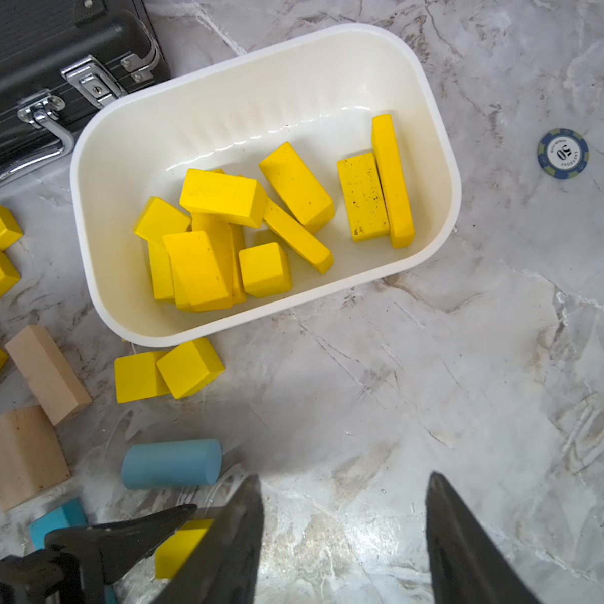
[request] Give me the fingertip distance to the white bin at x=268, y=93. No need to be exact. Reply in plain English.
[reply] The Euclidean distance from the gripper fingertips to the white bin at x=268, y=93 is 26cm.
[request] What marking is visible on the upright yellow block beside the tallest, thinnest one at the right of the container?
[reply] It is marked with small dark specks.
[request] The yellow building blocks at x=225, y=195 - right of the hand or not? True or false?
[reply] false
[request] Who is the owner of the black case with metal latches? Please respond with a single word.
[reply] Unknown
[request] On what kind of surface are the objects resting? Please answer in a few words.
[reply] A grey, marble-patterned surface
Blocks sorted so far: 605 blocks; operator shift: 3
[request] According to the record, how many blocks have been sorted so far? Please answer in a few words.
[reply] 605 blocks
